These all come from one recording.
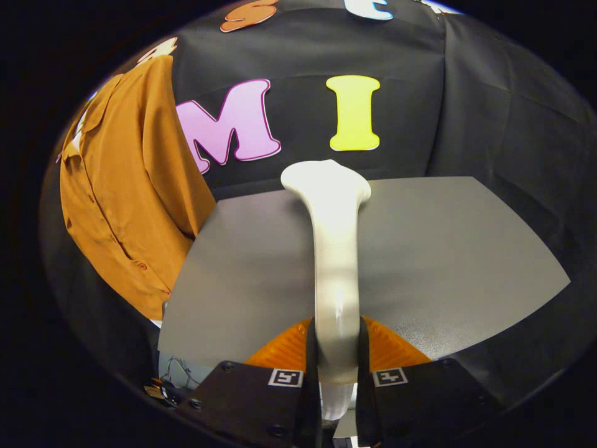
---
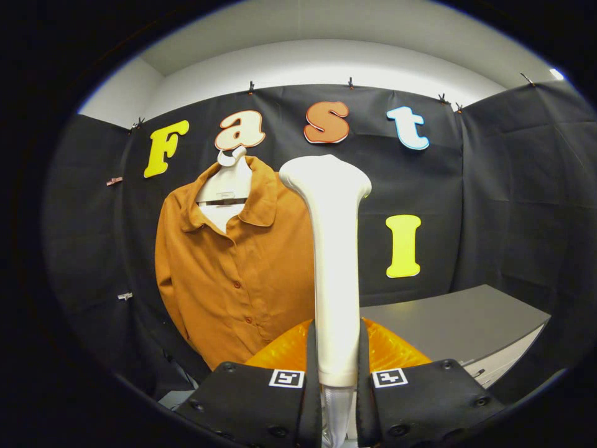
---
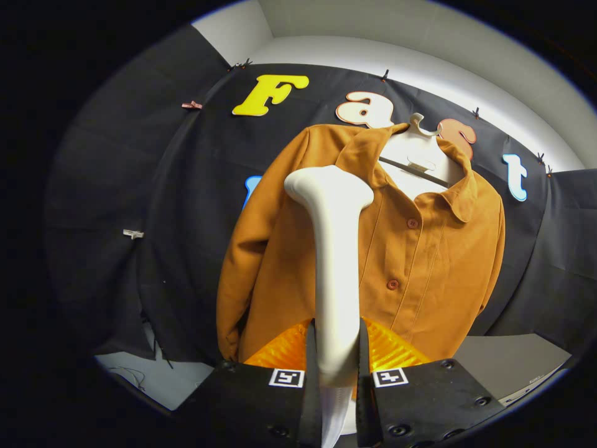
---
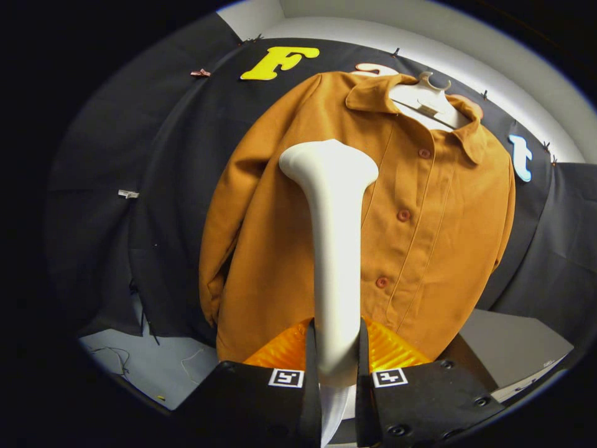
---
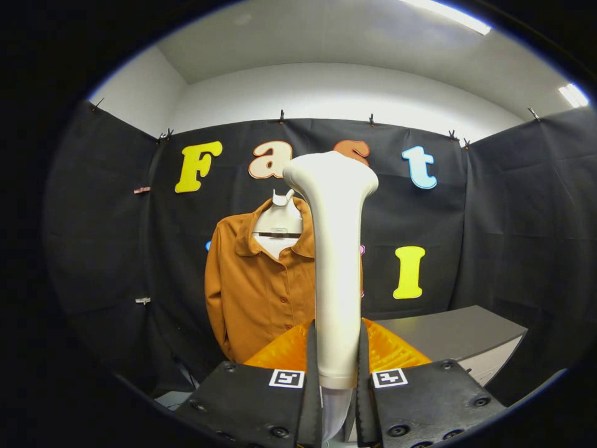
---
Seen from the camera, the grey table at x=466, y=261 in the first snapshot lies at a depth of 16 centimeters.
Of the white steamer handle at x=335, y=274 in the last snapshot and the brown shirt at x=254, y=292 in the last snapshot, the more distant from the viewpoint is the brown shirt.
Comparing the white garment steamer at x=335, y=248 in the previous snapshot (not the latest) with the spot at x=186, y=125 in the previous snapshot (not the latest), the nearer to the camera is the white garment steamer at x=335, y=248 in the previous snapshot (not the latest).
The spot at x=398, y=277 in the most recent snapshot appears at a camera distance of 86 centimeters.
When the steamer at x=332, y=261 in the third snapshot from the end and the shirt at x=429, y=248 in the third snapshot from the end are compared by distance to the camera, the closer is the steamer.
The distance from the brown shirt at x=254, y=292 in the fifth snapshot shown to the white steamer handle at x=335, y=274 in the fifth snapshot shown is 45 centimeters.
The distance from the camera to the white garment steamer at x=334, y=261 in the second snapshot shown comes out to 12 centimeters.
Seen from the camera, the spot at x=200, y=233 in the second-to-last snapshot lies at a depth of 69 centimeters.
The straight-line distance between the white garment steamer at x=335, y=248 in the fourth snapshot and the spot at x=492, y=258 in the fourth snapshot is 26 centimeters.
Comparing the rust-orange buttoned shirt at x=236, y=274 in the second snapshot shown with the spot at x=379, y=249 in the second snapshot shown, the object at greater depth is the spot at x=379, y=249 in the second snapshot shown.
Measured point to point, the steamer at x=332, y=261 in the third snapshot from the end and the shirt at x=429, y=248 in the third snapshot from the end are 19 centimeters apart.
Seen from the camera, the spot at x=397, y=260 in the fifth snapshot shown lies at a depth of 87 centimeters.
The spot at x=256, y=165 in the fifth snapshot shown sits 95 centimeters from the camera.
